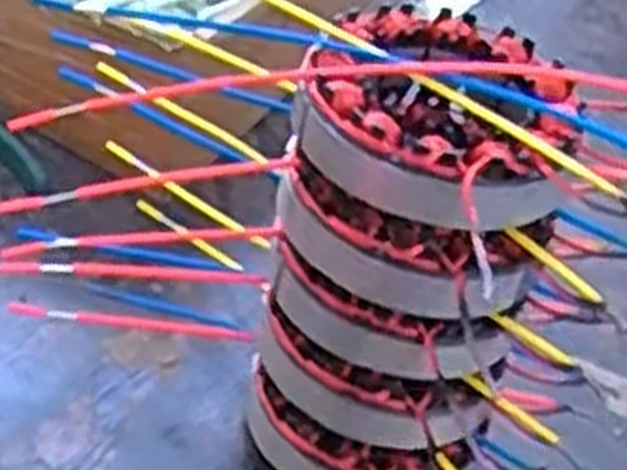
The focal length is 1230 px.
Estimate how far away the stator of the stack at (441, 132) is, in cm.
38.1
